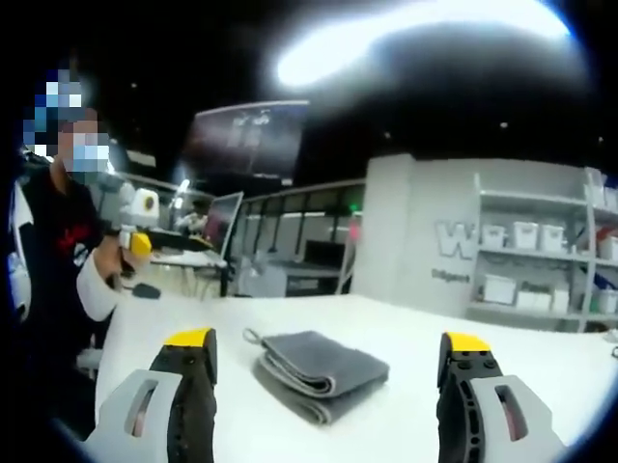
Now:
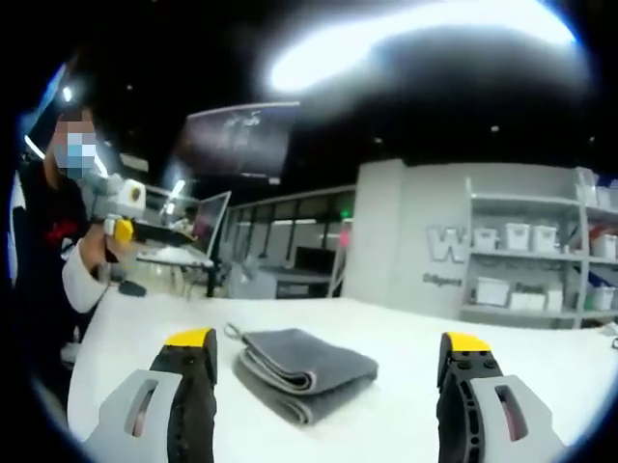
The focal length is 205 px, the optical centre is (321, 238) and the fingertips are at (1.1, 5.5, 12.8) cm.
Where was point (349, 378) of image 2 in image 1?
[364, 381]
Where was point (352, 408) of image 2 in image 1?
[367, 408]
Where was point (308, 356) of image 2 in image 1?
[324, 359]
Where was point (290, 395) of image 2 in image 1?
[310, 398]
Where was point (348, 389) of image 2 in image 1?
[362, 390]
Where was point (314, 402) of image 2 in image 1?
[332, 403]
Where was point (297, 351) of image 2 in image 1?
[314, 354]
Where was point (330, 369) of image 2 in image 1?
[346, 372]
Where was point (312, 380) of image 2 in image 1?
[332, 384]
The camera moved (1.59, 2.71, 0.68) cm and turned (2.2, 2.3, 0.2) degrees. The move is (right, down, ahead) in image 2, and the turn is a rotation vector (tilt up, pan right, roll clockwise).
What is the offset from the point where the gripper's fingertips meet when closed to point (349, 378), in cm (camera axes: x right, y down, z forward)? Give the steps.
Same point in image 1: (364, 381)
Lens distortion: too large to triangulate
Depth ≈ 22.9 cm
Right of the camera ≈ 3.7 cm
Down from the camera ≈ 19.1 cm
From the fingertips = (right, down, depth) − fingertips = (3.7, 19.1, 22.9) − (1.1, 5.5, 12.8) = (2.6, 13.6, 10.1) cm
If I closed now, would that point be between the fingertips? no
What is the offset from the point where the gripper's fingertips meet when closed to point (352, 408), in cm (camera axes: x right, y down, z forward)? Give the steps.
Same point in image 1: (367, 408)
Lens distortion: too large to triangulate
Depth ≈ 21.0 cm
Right of the camera ≈ 4.3 cm
Down from the camera ≈ 23.9 cm
From the fingertips = (right, down, depth) − fingertips = (4.3, 23.9, 21.0) − (1.1, 5.5, 12.8) = (3.2, 18.4, 8.2) cm
If I closed now, would that point be between the fingertips? no
